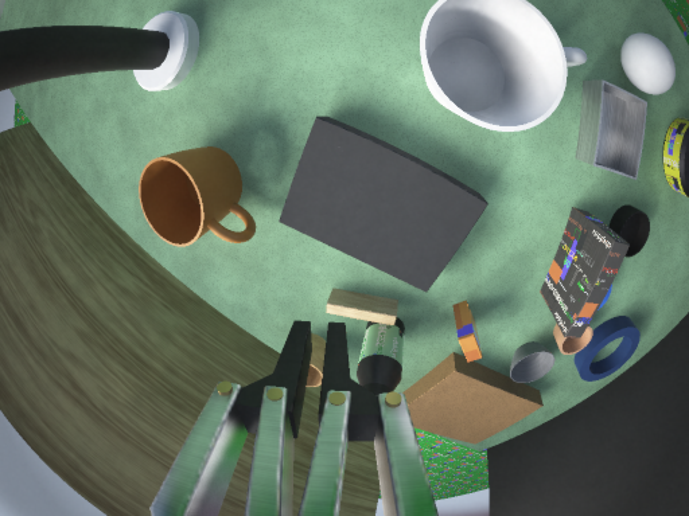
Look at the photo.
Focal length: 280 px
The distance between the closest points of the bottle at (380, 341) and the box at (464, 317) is 6.0 centimetres.
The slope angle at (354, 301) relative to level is 89°.
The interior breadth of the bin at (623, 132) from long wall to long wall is 5.5 centimetres.
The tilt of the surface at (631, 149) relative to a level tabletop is 90°.
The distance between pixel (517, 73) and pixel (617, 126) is 12.8 centimetres.
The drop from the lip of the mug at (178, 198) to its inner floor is 6.6 centimetres.
